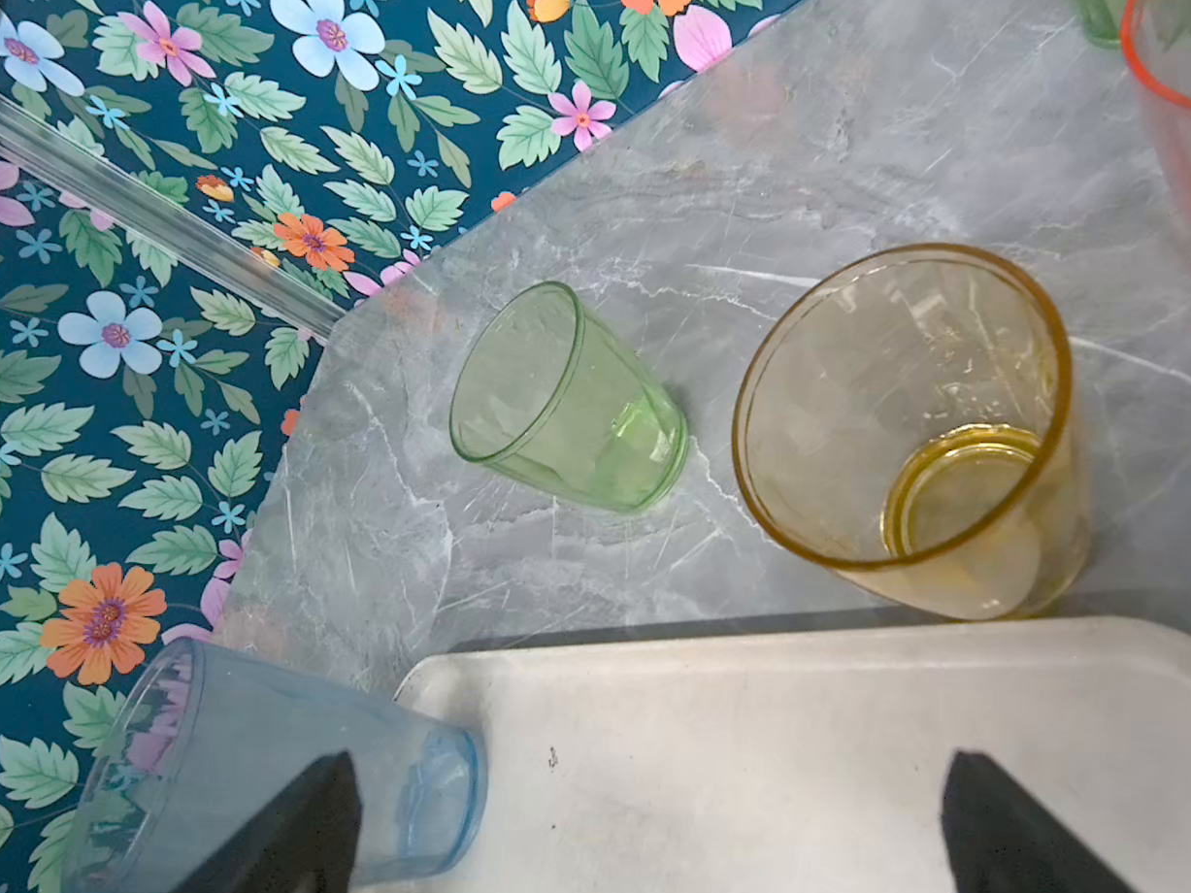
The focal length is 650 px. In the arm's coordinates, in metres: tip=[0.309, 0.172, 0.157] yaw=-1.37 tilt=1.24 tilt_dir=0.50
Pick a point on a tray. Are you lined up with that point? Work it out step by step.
Tray: pixel (703, 864)
Going straight down, the gripper lands at: (979, 864)
Gap right in the picture ≈ -0.092 m
Gap up in the picture ≈ 0.005 m
Picture right, in the arm's axes = (cos(yaw), sin(yaw)) = (cos(-1.37), sin(-1.37)) = (0.199, -0.980)
Picture up, in the arm's axes = (-sin(yaw), cos(yaw)) = (0.980, 0.199)
Move = gap right × picture right + gap up × picture up = -0.092 × (0.199, -0.980) + 0.005 × (0.980, 0.199) = (-0.013, 0.091) m
New position = tip + move = (0.309, 0.172) + (-0.013, 0.091) = (0.296, 0.263) m
Length of the move = √((-0.013)² + 0.091²) = 0.092 m
Lined up (within 0.02 m)? 0.092 ≥ 0.02, so no
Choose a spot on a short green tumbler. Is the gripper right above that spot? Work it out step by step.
Short green tumbler: pixel (560, 412)
Going straight down, the gripper lands at: (979, 864)
Gap right in the picture ≈ -0.088 m
Gap up in the picture ≈ 0.142 m
Picture right, in the arm's axes = (cos(yaw), sin(yaw)) = (cos(-1.37), sin(-1.37)) = (0.199, -0.980)
Picture up, in the arm's axes = (-sin(yaw), cos(yaw)) = (0.980, 0.199)
Move = gap right × picture right + gap up × picture up = -0.088 × (0.199, -0.980) + 0.142 × (0.980, 0.199) = (0.122, 0.114) m
New position = tip + move = (0.309, 0.172) + (0.122, 0.114) = (0.431, 0.286) m
Length of the move = √(0.122² + 0.114²) = 0.167 m
Lined up (within 0.02 m)? 0.167 ≥ 0.02, so no
